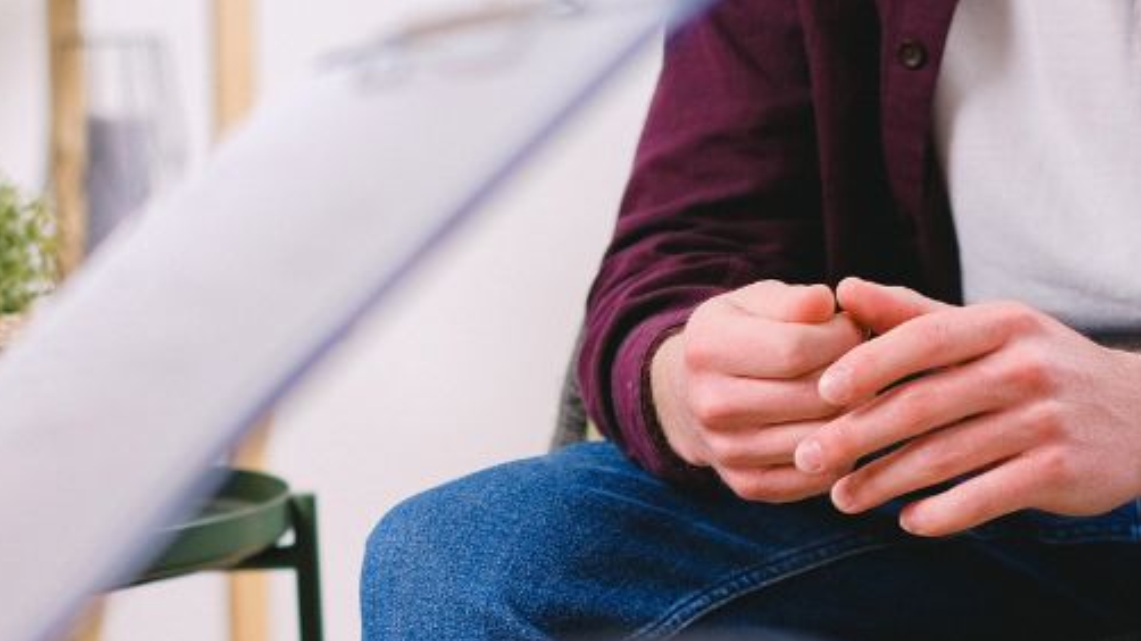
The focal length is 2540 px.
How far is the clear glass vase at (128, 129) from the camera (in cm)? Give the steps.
Opposite edges: (92, 35), (93, 251)
Actual span ≈ 19.8 cm
Apparent span = sqrt((93 - 92)^2 + (251 - 35)^2) = 216 px
Distance = focal length * actual span / apparent span = 2540 * 19.8 / 216 = 232.8 cm
